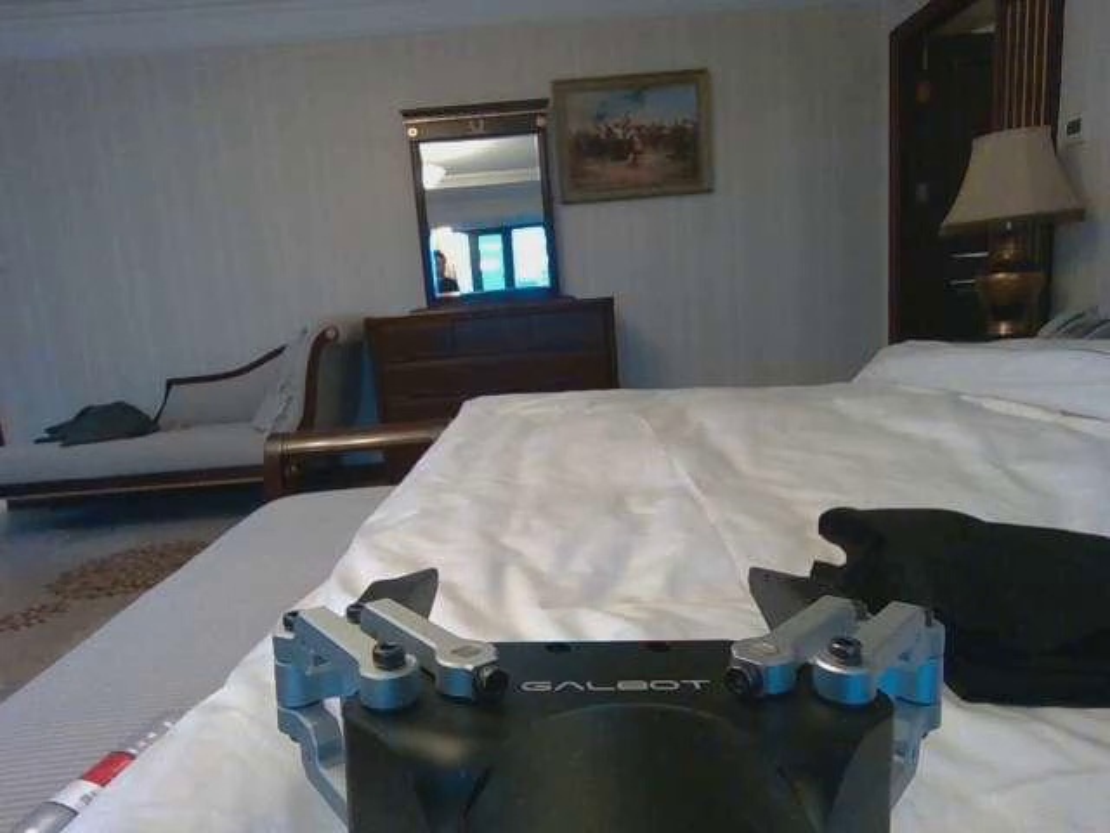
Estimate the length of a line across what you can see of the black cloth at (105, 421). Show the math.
True span ~ 48.9 cm
Opposite edges: (46, 430), (147, 416)
Apparent span = sqrt((147 - 46)**2 + (430 - 416)**2) = 102 px
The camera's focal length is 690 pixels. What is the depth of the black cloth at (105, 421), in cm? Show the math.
Depth = focal length * true span / apparent span = 690 * 48.9 / 102 = 330.8 cm
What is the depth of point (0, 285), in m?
3.530
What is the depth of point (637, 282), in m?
3.672
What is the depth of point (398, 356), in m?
3.197
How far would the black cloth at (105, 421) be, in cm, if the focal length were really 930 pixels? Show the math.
Depth = focal length * true span / apparent span = 930 * 48.9 / 102 = 445.9 cm
